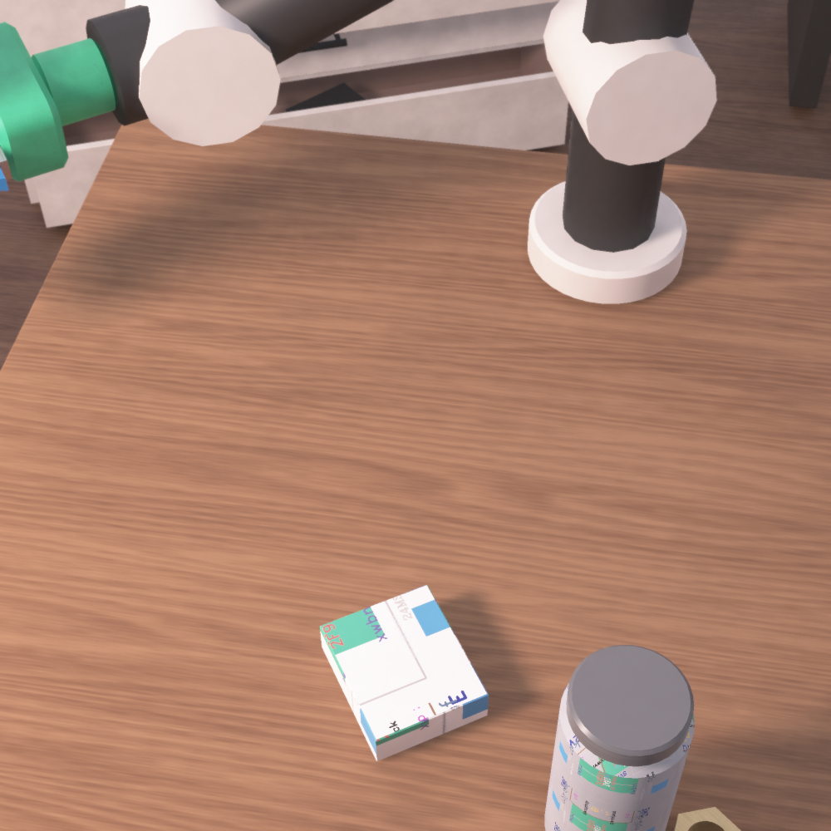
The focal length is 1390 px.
Operator: Please identify which of the box at (403, 672) and the jar at (620, 743) is nearest the camera.
Robot: The jar.
Operator: How wide does the hand have to open to take the box at (403, 672) in centimetres?
Robot: 7.8 centimeters.
